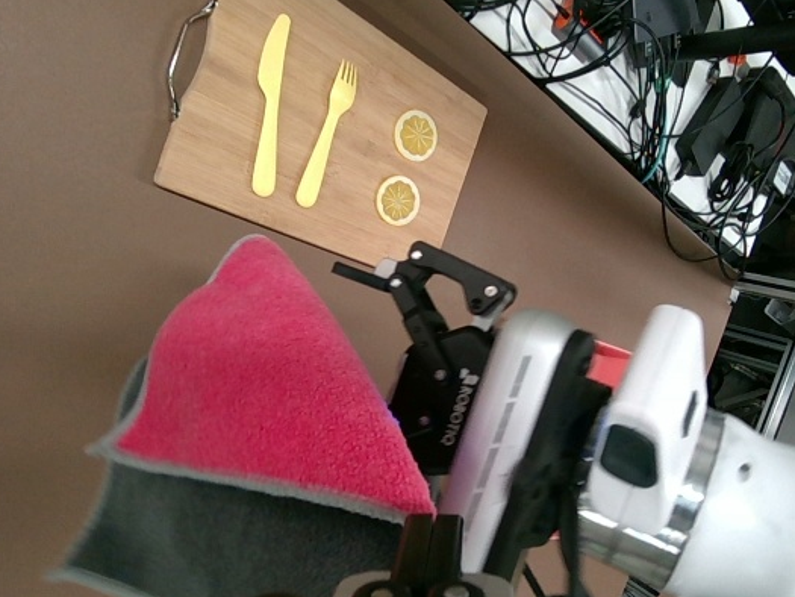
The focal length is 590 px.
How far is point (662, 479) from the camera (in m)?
0.231
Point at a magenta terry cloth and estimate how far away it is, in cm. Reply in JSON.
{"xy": [261, 400], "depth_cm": 20.2}
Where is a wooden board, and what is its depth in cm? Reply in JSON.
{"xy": [211, 146], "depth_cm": 56.2}
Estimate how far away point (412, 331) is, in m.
0.297
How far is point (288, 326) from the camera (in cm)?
22.4
